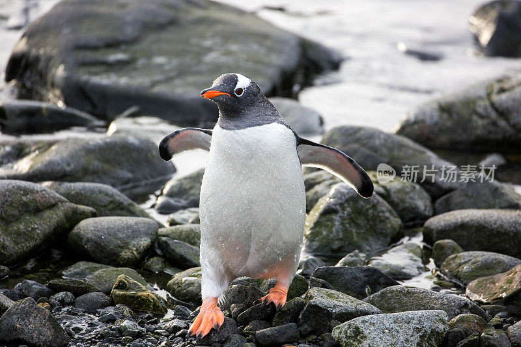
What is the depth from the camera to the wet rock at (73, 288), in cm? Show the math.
Edges: (46, 286), (98, 289)
Real size across the view ~ 38.3 cm
Apparent size = sqrt((98 - 46)**2 + (289 - 286)**2) = 52 px
Focal length ~ 1190 px
Distance from the camera = focal length * real size / apparent size = 1190 * 38.3 / 52 = 876.5 cm
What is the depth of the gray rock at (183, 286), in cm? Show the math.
Edges: (195, 267), (195, 304)
Real size across the view ~ 29.7 cm
Apparent size = 304 - 267 = 37 px
Distance from the camera = focal length * real size / apparent size = 1190 * 29.7 / 37 = 955.2 cm
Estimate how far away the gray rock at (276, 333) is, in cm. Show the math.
Edges: (255, 341), (298, 331)
Real size across the view ~ 28.5 cm
Apparent size = sqrt((298 - 255)**2 + (341 - 331)**2) = 44 px
Distance from the camera = focal length * real size / apparent size = 1190 * 28.5 / 44 = 770.8 cm
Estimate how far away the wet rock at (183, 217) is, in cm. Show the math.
Edges: (167, 218), (199, 215)
Real size across the view ~ 33.5 cm
Apparent size = sqrt((199 - 167)**2 + (218 - 215)**2) = 32 px
Distance from the camera = focal length * real size / apparent size = 1190 * 33.5 / 32 = 1245.8 cm
